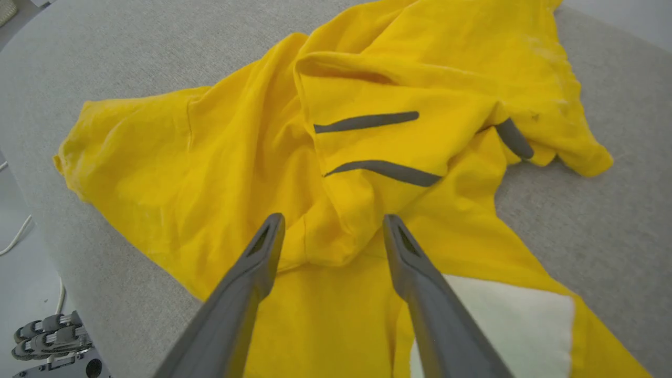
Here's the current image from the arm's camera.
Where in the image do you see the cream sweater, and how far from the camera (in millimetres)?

Can't see any cream sweater.

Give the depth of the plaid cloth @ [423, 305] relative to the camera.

Not in this picture.

Give the pixel coordinates of the shirt.

[368, 95]

Say the depth of the point at [512, 175].

140mm.

What distance separates the point at [192, 80] from the camera?

189mm.

